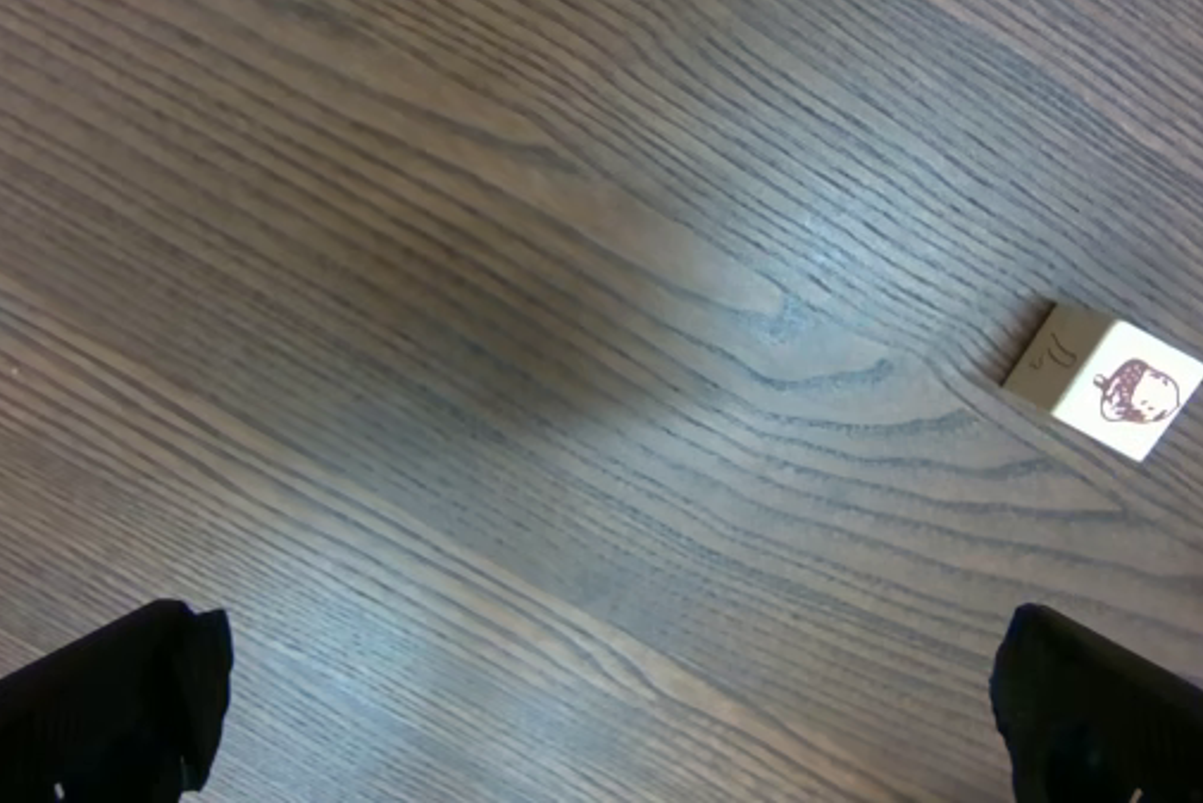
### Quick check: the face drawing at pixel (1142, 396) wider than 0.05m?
No

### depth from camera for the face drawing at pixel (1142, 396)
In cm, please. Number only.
20.6

